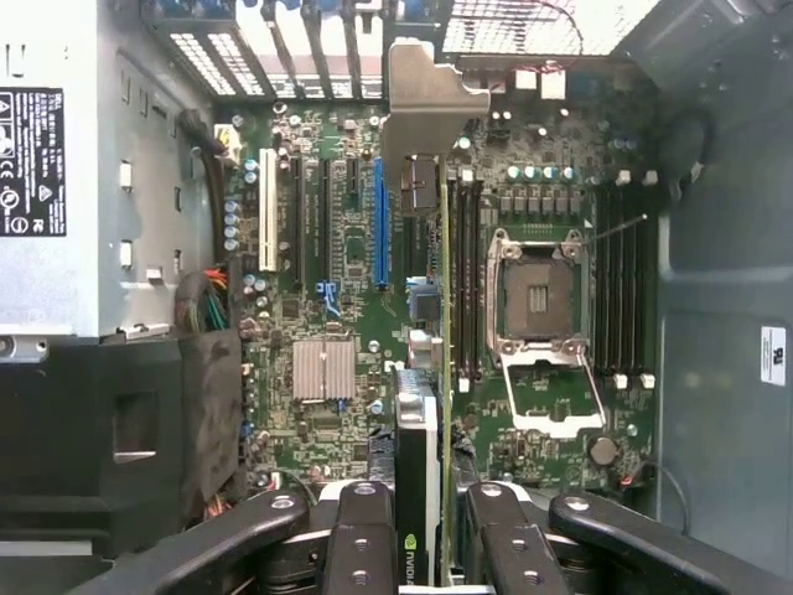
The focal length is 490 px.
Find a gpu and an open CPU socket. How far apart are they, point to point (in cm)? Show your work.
Gpu: at (419, 471), depth ≈ 12.5 cm
Open CPU socket: at (539, 298), depth ≈ 36.1 cm
Offset across the image ≈ 11.1 cm
Depth offset = 36.1 - 12.5 = 23.6 cm
Total distance = √(offset across the image² + depth offset²) = √(11.1² + 23.6²) = 26.1 cm
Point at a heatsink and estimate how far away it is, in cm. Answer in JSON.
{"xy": [324, 368], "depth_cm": 35.4}
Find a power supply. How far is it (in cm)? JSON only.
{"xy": [50, 161], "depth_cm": 20.9}
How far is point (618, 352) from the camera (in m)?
0.363
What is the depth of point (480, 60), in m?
0.330
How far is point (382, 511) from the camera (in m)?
0.098
